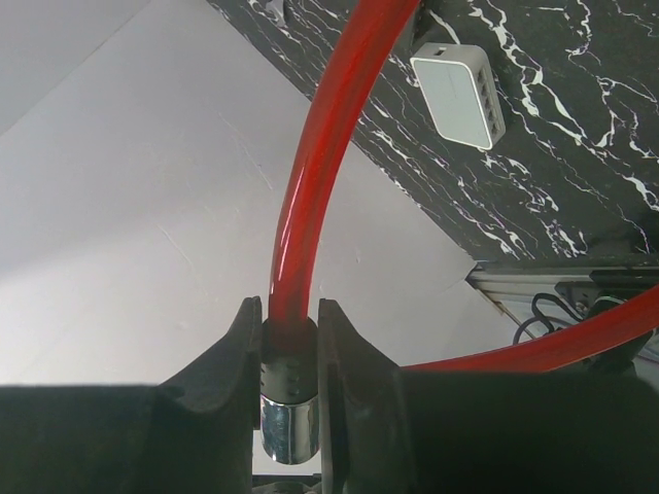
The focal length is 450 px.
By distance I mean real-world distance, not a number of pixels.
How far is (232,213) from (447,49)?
0.463 m

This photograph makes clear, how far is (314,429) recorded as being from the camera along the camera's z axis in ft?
0.428

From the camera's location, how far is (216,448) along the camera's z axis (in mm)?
51

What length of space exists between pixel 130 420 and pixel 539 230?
58.1 cm

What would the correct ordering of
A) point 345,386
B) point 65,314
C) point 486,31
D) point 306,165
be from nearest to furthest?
point 345,386
point 306,165
point 486,31
point 65,314

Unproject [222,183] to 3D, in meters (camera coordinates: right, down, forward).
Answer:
(-0.184, -0.109, 0.758)

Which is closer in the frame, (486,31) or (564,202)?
(486,31)

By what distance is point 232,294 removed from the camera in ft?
2.467

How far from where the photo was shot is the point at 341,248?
79.3 centimetres

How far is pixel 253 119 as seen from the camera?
2.537 feet

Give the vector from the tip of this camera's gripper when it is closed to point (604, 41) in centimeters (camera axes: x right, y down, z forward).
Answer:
(20.0, -15.6, 15.9)

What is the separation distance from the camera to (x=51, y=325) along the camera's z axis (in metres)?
0.692

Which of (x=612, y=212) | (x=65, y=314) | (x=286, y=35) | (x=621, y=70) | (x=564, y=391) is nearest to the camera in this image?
(x=564, y=391)

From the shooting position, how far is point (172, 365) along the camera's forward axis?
0.727 meters

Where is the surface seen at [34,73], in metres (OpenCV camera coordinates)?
(-0.479, -0.282, 0.692)

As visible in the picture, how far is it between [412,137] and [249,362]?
0.538 metres

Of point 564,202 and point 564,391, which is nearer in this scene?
point 564,391

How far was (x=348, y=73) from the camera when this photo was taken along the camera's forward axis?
10.3 centimetres

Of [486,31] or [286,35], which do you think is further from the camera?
[286,35]

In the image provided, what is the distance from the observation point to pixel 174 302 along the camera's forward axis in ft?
2.403

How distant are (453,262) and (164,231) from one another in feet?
1.696

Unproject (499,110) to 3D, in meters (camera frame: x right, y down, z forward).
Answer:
(0.158, -0.128, 0.427)

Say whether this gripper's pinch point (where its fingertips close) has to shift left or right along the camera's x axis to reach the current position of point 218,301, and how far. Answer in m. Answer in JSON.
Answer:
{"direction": "left", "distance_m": 0.171}

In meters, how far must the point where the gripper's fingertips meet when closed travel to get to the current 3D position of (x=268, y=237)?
0.628

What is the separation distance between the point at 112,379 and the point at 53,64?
0.526 meters

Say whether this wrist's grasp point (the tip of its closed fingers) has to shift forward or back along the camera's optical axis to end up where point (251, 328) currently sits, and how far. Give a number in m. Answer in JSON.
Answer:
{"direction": "back", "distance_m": 0.037}

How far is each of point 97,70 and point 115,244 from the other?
295mm
